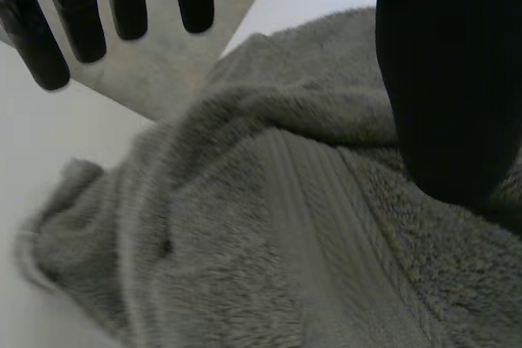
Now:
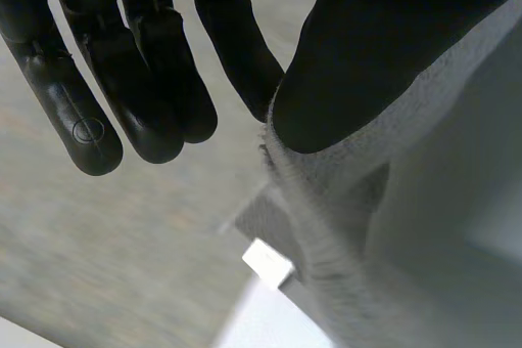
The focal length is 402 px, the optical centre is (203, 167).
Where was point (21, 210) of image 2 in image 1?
out of view
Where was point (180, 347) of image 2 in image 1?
[171, 74]
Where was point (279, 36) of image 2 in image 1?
out of view
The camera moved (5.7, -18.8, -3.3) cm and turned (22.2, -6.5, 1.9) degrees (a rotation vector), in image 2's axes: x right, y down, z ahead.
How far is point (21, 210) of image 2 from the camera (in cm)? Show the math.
In image 1: out of view, so can't triangulate
Estimated depth: about 59.9 cm
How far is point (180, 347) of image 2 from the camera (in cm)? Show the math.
In image 1: (171, 74)
Lens distortion: small
With the camera's turn undone = (171, 74) rotated by (-22.2, 6.5, -1.9) degrees = (217, 232)
Parallax in y = 232 - 347 = -115 px
Pixels from centre = 232 - 167 = 65 px
Depth = (focal length * move down - pixels from centre * move ahead) / parallax = (402 * (-18.8) - 65 * (-3.3)) / (-115) = (-7557.6 - (-214.5)) / (-115) = -7343.1 / (-115) = 63.9 cm
